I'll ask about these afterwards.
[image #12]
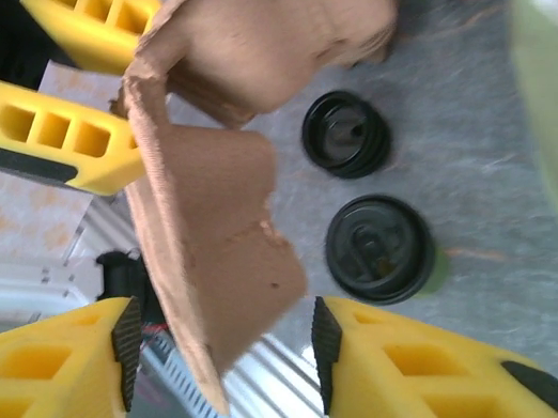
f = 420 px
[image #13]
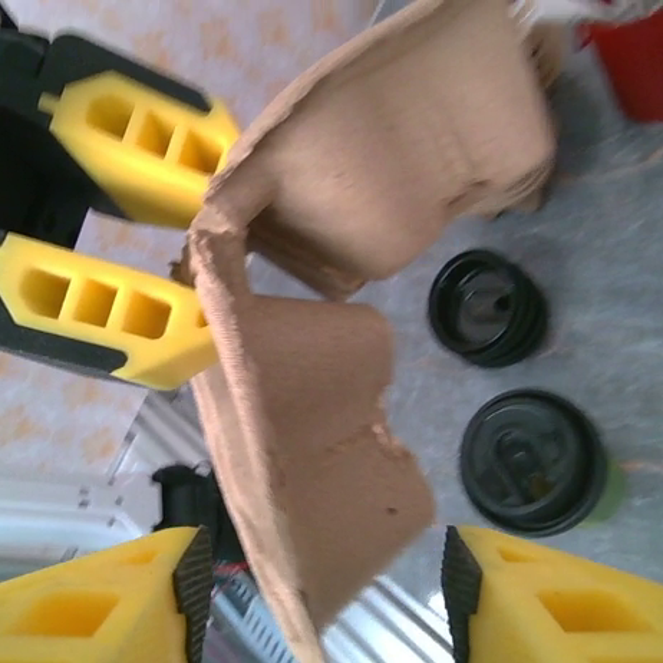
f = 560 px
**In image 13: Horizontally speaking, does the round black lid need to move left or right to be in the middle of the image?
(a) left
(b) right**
(a)

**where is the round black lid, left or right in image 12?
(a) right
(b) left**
(a)

